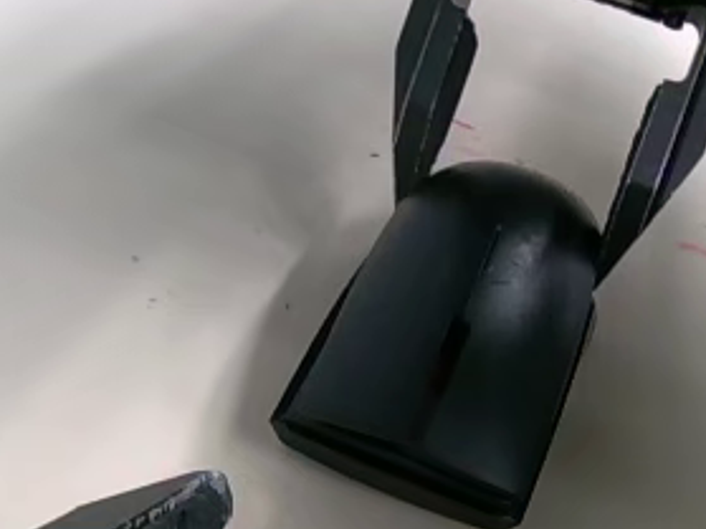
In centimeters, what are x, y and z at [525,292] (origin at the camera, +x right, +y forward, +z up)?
(4.0, 22.9, -0.7)

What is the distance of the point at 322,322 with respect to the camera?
256 millimetres

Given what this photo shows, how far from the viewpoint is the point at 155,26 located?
0.371m

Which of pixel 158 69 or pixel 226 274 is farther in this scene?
pixel 158 69

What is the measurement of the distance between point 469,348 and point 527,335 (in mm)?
16

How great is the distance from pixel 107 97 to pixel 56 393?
0.431ft

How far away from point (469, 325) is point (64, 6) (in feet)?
0.722

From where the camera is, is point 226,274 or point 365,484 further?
point 226,274

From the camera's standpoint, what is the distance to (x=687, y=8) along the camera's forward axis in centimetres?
24.7

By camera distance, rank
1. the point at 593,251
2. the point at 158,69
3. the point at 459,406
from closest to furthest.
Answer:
the point at 459,406
the point at 593,251
the point at 158,69

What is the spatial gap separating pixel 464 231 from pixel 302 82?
138mm

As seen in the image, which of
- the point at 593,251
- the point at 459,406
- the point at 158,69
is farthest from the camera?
the point at 158,69

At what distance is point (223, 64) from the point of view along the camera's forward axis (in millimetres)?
358

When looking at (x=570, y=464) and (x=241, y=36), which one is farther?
(x=241, y=36)

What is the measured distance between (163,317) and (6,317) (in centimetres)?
3.5

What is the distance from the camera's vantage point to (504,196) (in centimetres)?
24.8

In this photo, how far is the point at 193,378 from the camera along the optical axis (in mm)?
231

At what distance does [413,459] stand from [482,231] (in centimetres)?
6.5

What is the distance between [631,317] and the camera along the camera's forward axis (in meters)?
0.283

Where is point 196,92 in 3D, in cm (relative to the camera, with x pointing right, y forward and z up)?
(-4.9, 33.8, 5.4)

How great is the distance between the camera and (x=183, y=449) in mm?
212

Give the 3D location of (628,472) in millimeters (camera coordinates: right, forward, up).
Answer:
(66, 230, -50)

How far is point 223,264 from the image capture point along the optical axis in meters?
0.268
